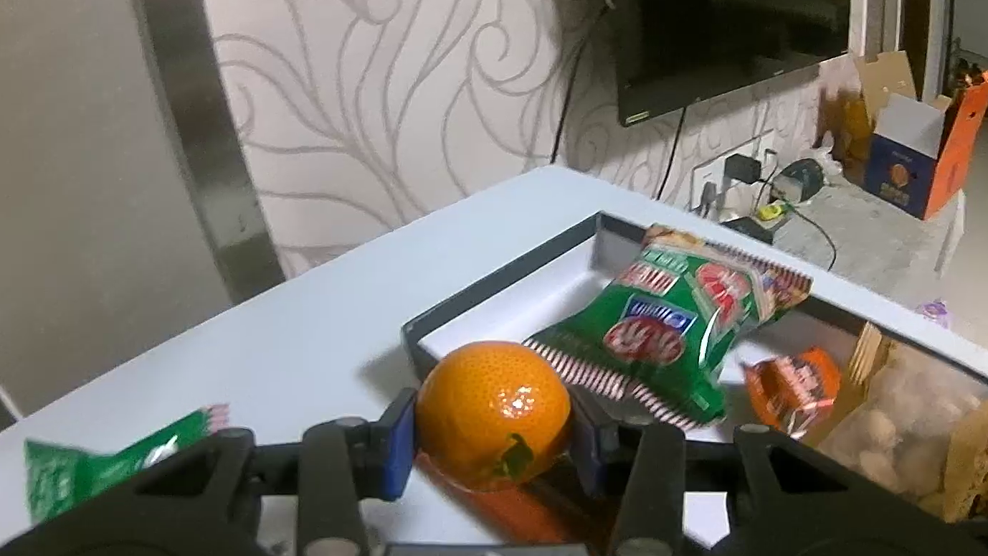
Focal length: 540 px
Input: To slide the orange near x=490, y=405 toward the green packet near x=654, y=341, which way do I push it, left or right, from the camera's view?
Output: right
Input: If the orange near x=490, y=405 were stacked directly on top of the green packet near x=654, y=341, which way would the orange near x=490, y=405 have to shift sideways in the image: left or right?
Output: right
